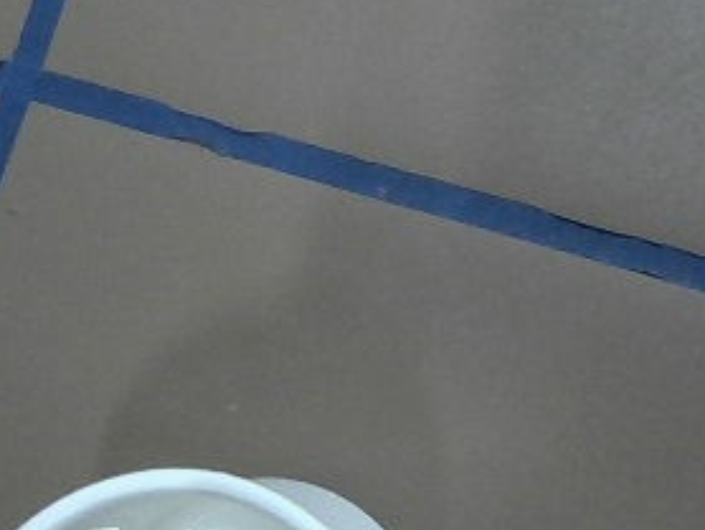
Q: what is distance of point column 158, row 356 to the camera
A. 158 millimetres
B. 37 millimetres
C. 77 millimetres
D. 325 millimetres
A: D
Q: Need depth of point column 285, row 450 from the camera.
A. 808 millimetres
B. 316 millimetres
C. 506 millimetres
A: B
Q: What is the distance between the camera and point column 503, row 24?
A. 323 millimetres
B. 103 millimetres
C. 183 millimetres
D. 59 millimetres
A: A
